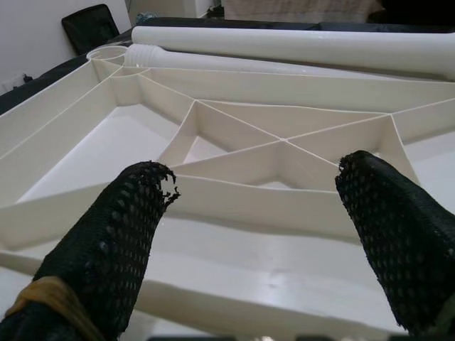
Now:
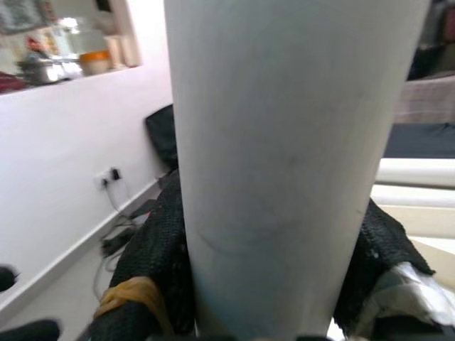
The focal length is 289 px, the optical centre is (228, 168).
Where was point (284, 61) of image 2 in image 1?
out of view
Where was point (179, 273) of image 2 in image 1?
on the gripper
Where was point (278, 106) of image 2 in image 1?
out of view
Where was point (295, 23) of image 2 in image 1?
out of view
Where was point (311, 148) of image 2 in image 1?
out of view
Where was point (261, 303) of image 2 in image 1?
out of view
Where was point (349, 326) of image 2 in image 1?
on the gripper
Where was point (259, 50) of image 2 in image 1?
out of view
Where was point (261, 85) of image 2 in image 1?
out of view
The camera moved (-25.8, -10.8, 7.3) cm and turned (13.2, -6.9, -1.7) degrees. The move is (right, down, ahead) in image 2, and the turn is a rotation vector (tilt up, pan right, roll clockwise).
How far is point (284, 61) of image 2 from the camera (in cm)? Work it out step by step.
Same point in image 1: out of view, so can't triangulate
Depth by eye ≈ 4.3 cm
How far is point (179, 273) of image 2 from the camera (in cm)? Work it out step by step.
Same point in image 1: it moves with the camera, so can't triangulate
Depth by eye ≈ 5.9 cm
